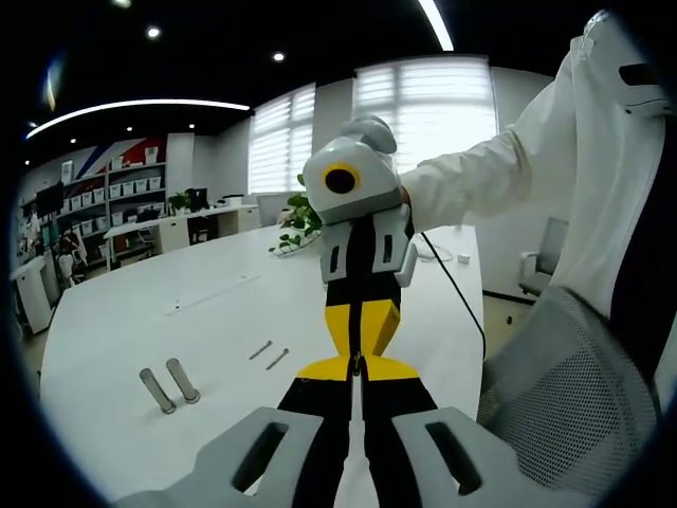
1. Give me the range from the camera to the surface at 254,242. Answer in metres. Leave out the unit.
0.96
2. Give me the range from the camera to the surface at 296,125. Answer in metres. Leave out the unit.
3.01
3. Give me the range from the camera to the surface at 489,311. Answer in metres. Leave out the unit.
1.89
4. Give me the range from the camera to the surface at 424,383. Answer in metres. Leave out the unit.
0.27
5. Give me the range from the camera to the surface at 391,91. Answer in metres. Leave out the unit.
2.17
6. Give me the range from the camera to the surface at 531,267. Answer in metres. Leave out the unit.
1.53
